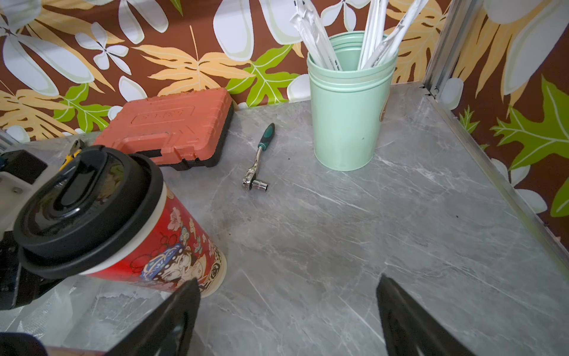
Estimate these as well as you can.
alignment move for the green cup near <348, 94> in inches?

Right by 2.9 inches; up by 2.5 inches.

How big is the sideways gap from the hand to the orange toolbox near <174, 128>, and which way in inches?

Left by 8.4 inches.

If I'm looking through this camera, how far away is the orange toolbox near <174, 128> in inches?

15.3 inches.

